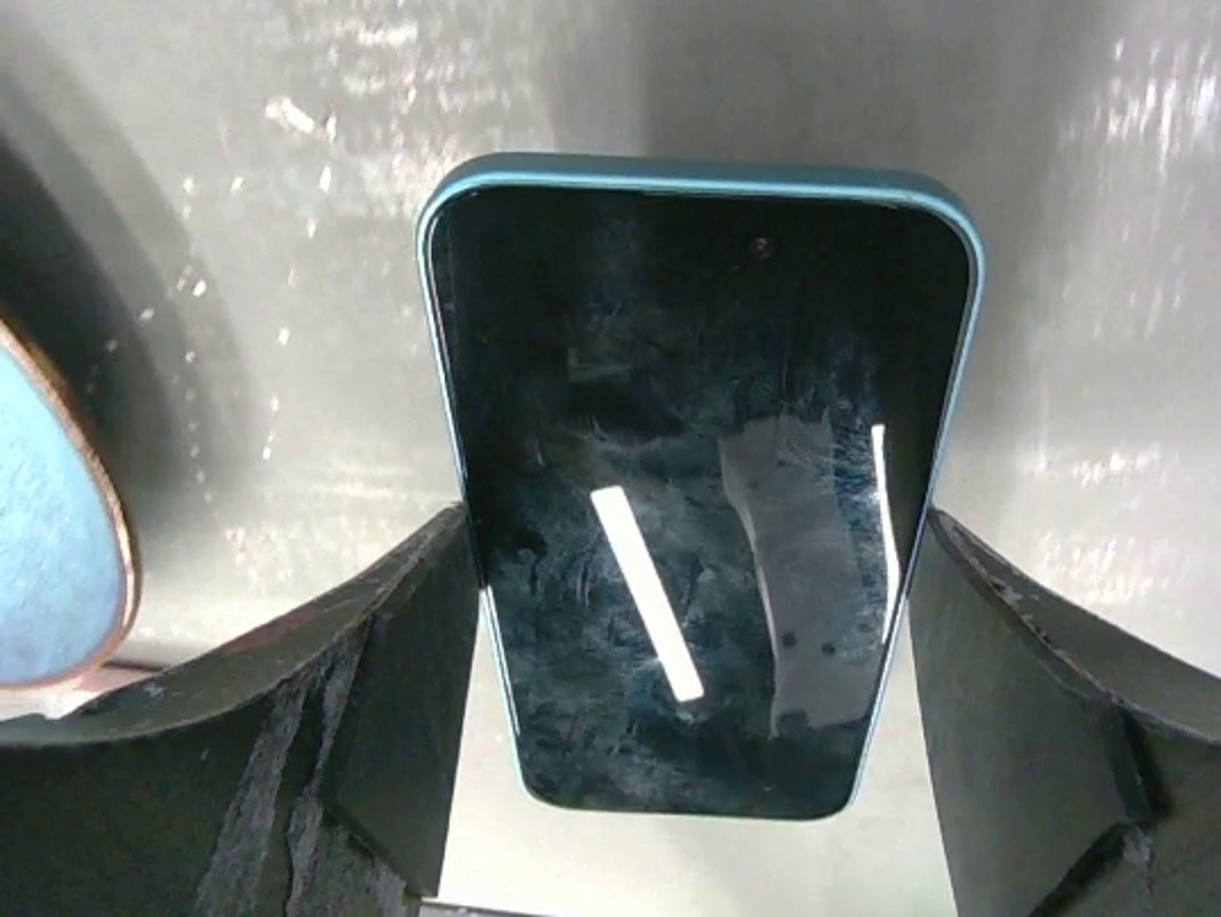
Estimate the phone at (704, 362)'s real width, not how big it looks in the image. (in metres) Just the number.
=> 0.068
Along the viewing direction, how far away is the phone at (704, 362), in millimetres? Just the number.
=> 120
